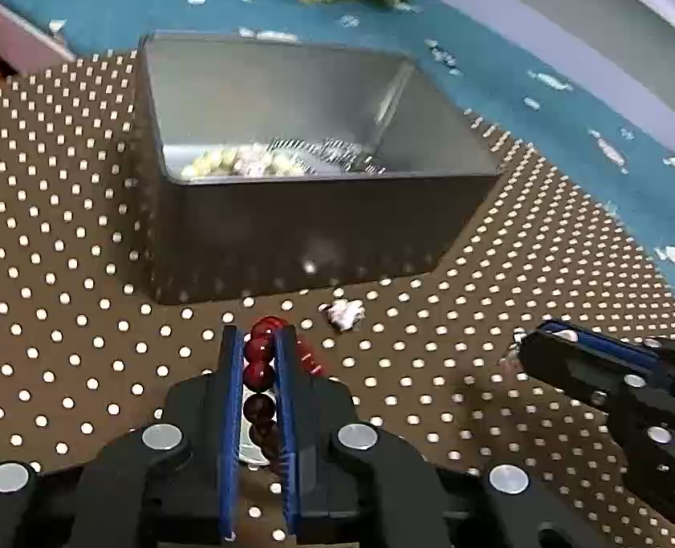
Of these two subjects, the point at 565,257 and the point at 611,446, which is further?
the point at 565,257

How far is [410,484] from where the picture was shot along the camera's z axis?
66 millimetres

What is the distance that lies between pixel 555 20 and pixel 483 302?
4.801 feet

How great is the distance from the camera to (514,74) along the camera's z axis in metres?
1.231

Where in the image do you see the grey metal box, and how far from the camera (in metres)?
(321, 223), 0.177 metres

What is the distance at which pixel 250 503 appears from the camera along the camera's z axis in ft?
0.501

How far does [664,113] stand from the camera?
4.228ft

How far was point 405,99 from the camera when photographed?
0.823 ft

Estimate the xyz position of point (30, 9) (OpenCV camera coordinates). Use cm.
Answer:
(-60.6, -52.9, 74.5)

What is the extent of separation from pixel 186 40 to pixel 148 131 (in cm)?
6.0

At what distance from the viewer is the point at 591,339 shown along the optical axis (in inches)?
6.53

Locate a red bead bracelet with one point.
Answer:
[259, 371]

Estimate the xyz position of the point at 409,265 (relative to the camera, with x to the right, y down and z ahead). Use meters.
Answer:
(0.034, -0.003, 0.232)

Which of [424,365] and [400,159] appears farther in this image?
[400,159]

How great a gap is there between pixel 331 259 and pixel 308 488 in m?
0.138

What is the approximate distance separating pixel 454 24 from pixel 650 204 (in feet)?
2.541

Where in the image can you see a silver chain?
[337, 153]

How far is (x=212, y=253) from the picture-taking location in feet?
0.556

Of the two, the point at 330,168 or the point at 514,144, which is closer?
the point at 330,168

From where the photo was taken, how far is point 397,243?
21.0 cm
